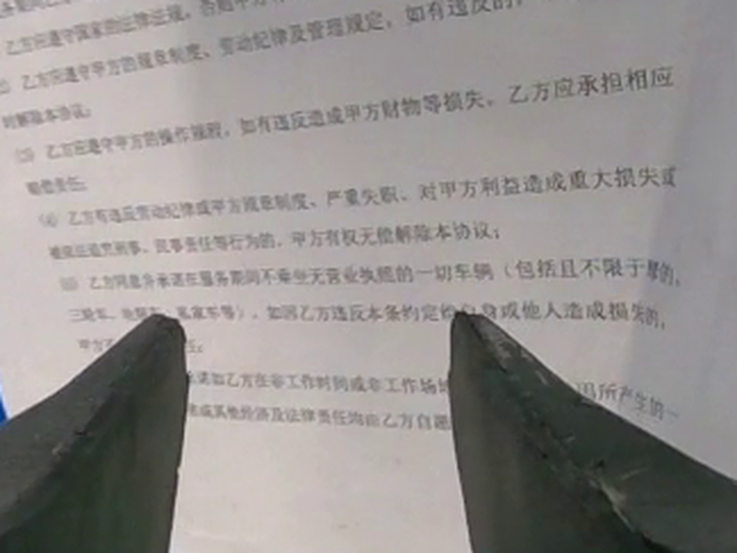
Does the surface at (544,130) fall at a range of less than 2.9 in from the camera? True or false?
false
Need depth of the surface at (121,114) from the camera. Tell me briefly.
That's 8.7 in.
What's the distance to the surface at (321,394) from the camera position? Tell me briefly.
About 9.1 in from the camera.
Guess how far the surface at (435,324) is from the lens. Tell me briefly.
Estimated at 8.3 in.
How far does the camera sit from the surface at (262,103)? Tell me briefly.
Depth: 8.1 in.
